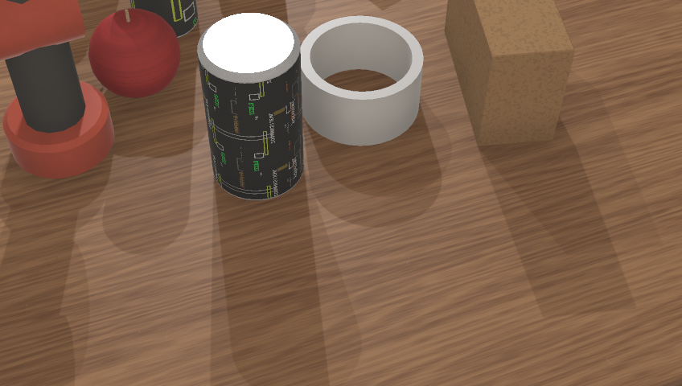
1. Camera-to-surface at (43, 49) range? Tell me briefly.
Estimated at 64.5cm.
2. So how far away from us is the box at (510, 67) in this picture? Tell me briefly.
Depth: 68.3cm.
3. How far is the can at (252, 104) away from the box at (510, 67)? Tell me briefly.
Estimated: 18.3cm.
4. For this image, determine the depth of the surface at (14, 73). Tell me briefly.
66.2cm or so.
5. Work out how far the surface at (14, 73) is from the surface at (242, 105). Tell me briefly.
roughly 16.1cm
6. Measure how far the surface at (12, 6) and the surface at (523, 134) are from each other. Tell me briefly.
About 36.9cm.
